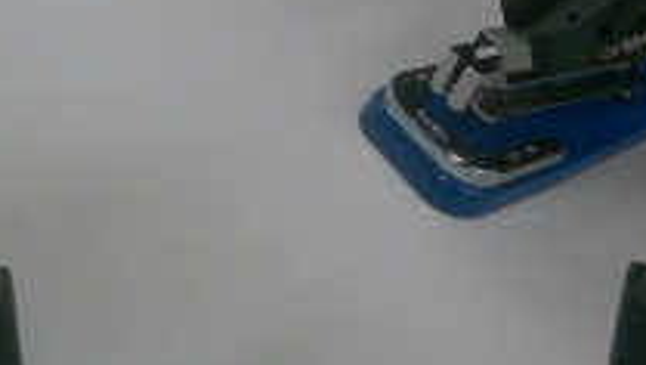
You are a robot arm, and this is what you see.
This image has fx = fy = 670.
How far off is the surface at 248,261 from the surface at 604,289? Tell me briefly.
~11.5 cm
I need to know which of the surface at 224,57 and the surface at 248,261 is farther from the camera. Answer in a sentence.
I think the surface at 224,57.
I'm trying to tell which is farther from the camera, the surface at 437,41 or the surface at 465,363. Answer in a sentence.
I'd go with the surface at 437,41.
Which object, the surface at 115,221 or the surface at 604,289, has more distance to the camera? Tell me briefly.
Probably the surface at 604,289.
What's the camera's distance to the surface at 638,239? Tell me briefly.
Approximately 24.2 cm.
